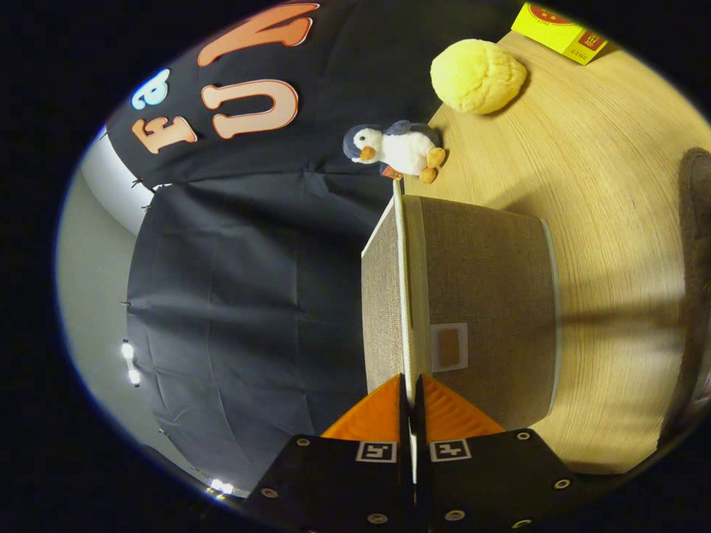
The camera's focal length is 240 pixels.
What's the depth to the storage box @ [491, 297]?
16.2 centimetres
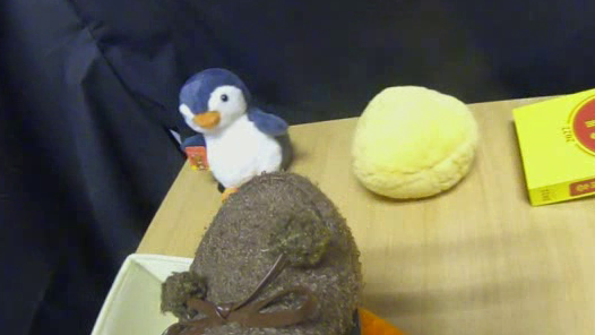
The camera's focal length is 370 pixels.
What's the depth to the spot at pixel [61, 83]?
75.4 centimetres
